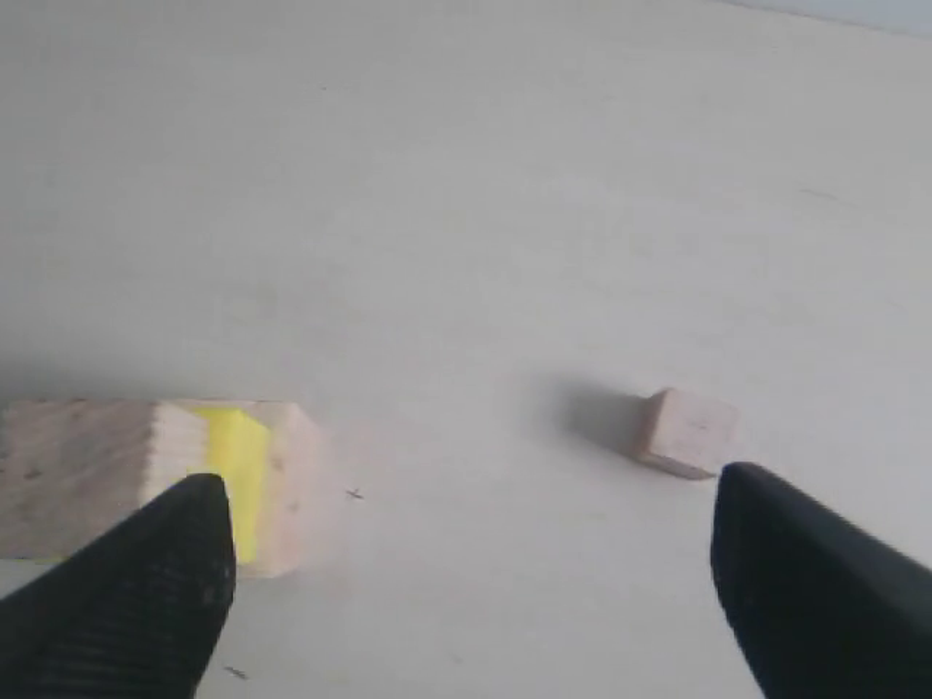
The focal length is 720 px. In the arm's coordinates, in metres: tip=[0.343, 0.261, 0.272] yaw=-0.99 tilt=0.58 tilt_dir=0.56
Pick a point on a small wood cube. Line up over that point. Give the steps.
Small wood cube: pixel (688, 430)
Where the gripper would land: (448, 496)
Error right in the picture ≈ 0.127 m
Error up in the picture ≈ 0.037 m
Picture right, in the arm's axes = (cos(yaw), sin(yaw)) = (cos(-0.99), sin(-0.99)) = (0.549, -0.836)
Picture up, in the arm's axes = (-sin(yaw), cos(yaw)) = (0.836, 0.549)
Move = error right × picture right + error up × picture up = 0.127 × (0.549, -0.836) + 0.037 × (0.836, 0.549) = (0.101, -0.086) m
New position = tip + move = (0.343, 0.261) + (0.101, -0.086) = (0.444, 0.175) m
Distance to move = √(0.101² + (-0.086)²) = 0.133 m
Lined up before the move (within 0.02 m)? 0.133 ≥ 0.02, so no
